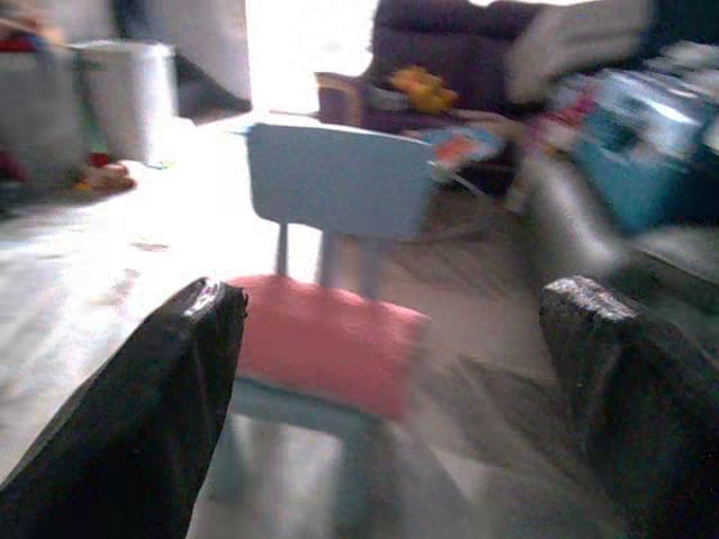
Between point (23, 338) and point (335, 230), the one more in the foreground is point (335, 230).
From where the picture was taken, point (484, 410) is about 99 cm away.
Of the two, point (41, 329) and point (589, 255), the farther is point (41, 329).
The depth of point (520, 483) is 86 cm.
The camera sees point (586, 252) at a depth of 87 cm.
